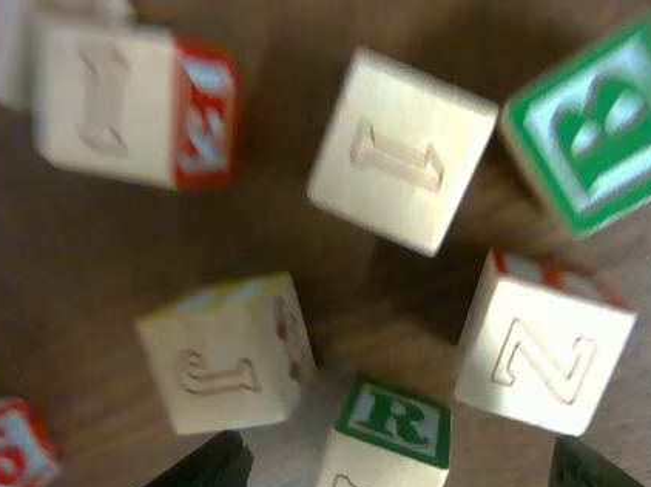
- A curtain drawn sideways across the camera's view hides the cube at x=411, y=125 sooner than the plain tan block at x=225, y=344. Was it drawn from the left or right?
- Right
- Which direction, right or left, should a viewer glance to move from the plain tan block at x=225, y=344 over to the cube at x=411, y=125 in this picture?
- Right
